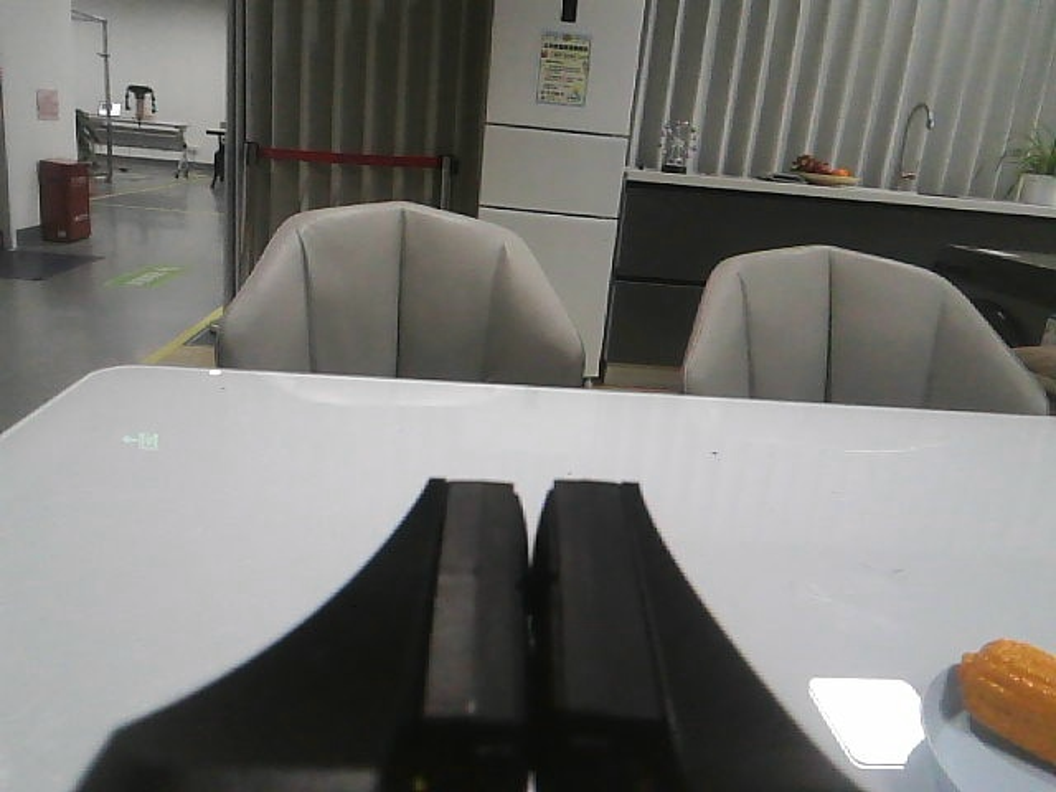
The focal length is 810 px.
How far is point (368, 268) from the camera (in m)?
1.134
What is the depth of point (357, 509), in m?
0.602
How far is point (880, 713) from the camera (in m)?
0.425
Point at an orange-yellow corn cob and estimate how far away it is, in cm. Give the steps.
Location: (1007, 677)
Opposite edges: (1007, 639), (1007, 738)
Apparent size = 738 - 639 = 99 px
True size ≈ 4.8 cm
Distance = focal length * true size / apparent size = 810 * 4.8 / 99 = 39.3 cm
